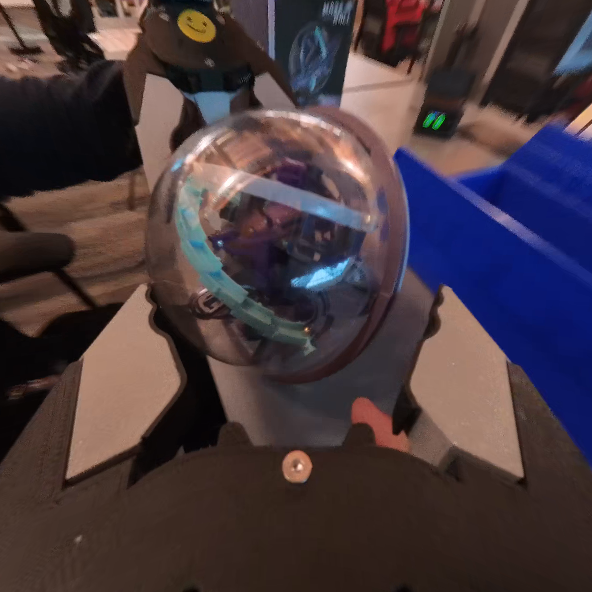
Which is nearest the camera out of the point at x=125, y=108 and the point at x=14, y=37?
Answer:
the point at x=125, y=108
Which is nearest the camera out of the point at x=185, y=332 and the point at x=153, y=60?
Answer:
the point at x=185, y=332
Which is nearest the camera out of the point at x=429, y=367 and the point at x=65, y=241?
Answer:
the point at x=429, y=367
